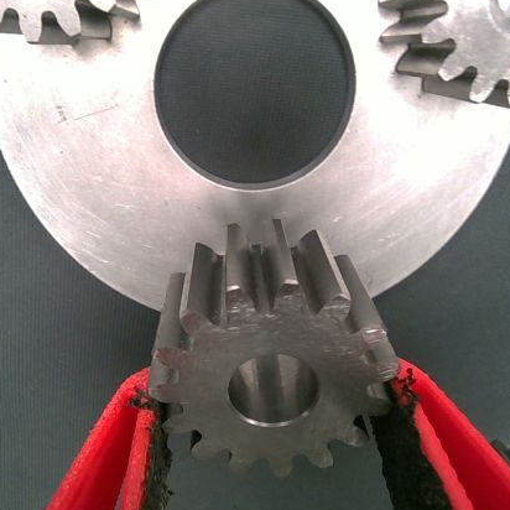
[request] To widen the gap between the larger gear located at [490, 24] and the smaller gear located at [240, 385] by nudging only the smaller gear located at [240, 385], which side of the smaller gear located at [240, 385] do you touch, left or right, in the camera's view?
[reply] right
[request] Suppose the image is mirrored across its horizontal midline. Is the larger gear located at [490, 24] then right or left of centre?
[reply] right
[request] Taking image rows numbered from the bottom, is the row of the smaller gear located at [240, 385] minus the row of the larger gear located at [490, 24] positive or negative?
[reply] negative
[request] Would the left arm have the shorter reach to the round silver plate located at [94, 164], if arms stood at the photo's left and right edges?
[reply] yes
